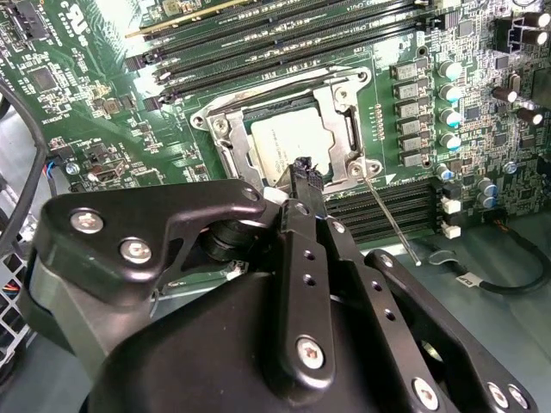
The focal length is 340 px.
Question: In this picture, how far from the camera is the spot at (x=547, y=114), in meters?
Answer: 0.192 m, roughly.

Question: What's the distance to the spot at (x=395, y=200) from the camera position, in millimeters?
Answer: Around 221 mm.

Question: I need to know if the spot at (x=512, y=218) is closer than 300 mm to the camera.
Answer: yes

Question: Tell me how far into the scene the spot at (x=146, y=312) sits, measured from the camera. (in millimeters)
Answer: I'd say 72 mm.

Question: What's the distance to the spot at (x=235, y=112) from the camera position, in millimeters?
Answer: Looks like 187 mm.

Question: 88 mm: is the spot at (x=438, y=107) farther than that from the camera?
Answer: yes

